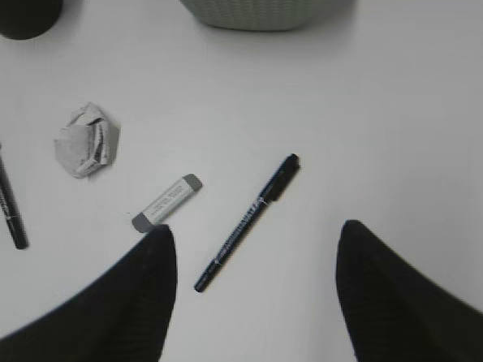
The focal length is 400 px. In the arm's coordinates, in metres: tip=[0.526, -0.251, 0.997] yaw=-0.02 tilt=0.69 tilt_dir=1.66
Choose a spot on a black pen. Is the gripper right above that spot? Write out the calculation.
Black pen: at (287, 170)
Spot straight below the gripper: (276, 268)
Offset right in the picture ≈ 0.011 m
Offset up in the picture ≈ 0.080 m
Picture right, in the arm's axes = (cos(yaw), sin(yaw)) = (cos(-0.02), sin(-0.02)) = (1.000, -0.020)
Picture up, in the arm's axes = (-sin(yaw), cos(yaw)) = (0.020, 1.000)
Move = offset right × picture right + offset up × picture up = 0.011 × (1.000, -0.020) + 0.080 × (0.020, 1.000) = (0.013, 0.080) m
Target = tip + move = (0.526, -0.251) + (0.013, 0.080) = (0.539, -0.171) m
Length of the move = √(0.013² + 0.080²) = 0.081 m
Lined up (within 0.02 m)? 0.081 ≥ 0.02, so no
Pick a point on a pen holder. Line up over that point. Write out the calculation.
Pen holder: at (244, 10)
Spot straight below the gripper: (276, 268)
Offset right in the picture ≈ -0.021 m
Offset up in the picture ≈ 0.209 m
Picture right, in the arm's axes = (cos(yaw), sin(yaw)) = (cos(-0.02), sin(-0.02)) = (1.000, -0.020)
Picture up, in the arm's axes = (-sin(yaw), cos(yaw)) = (0.020, 1.000)
Move = offset right × picture right + offset up × picture up = -0.021 × (1.000, -0.020) + 0.209 × (0.020, 1.000) = (-0.017, 0.209) m
Target = tip + move = (0.526, -0.251) + (-0.017, 0.209) = (0.509, -0.042) m
Length of the move = √((-0.017)² + 0.209²) = 0.210 m
Lined up before moving (within 0.02 m)? 0.210 ≥ 0.02, so no
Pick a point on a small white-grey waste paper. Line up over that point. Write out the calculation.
Small white-grey waste paper: at (85, 145)
Spot straight below the gripper: (276, 268)
Offset right in the picture ≈ -0.160 m
Offset up in the picture ≈ 0.104 m
Picture right, in the arm's axes = (cos(yaw), sin(yaw)) = (cos(-0.02), sin(-0.02)) = (1.000, -0.020)
Picture up, in the arm's axes = (-sin(yaw), cos(yaw)) = (0.020, 1.000)
Move = offset right × picture right + offset up × picture up = -0.160 × (1.000, -0.020) + 0.104 × (0.020, 1.000) = (-0.158, 0.107) m
Target = tip + move = (0.526, -0.251) + (-0.158, 0.107) = (0.368, -0.144) m
Length of the move = √((-0.158)² + 0.107²) = 0.191 m
Lined up before moving (within 0.02 m)? 0.191 ≥ 0.02, so no
